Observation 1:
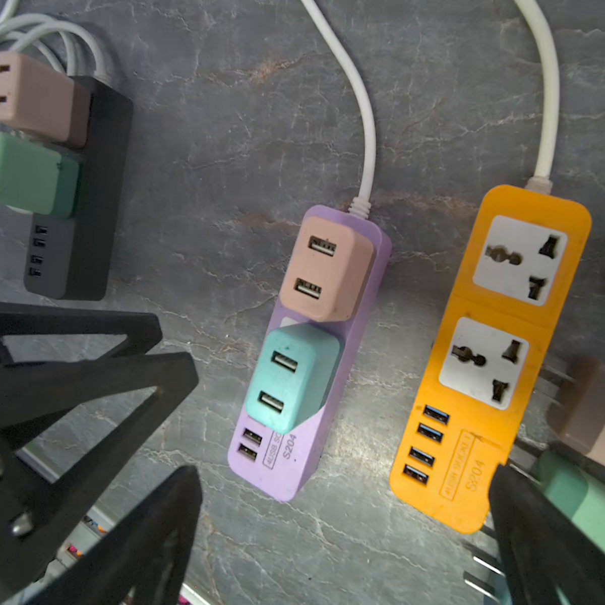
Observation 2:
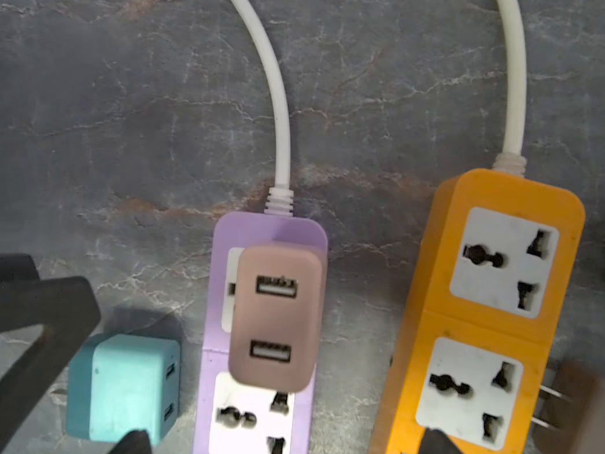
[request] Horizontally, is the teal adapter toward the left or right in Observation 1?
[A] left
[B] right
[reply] [A] left
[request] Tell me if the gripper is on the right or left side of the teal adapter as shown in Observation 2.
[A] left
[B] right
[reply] [B] right
